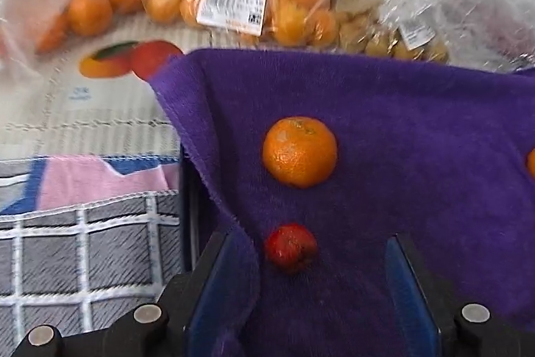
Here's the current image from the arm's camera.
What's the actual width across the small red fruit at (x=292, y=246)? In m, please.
Somewhere near 0.023 m.
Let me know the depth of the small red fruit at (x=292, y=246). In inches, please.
About 6.9 in.
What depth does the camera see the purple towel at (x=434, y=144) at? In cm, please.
26.6 cm.
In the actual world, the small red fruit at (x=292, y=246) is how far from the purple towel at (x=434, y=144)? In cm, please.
Around 14.4 cm.
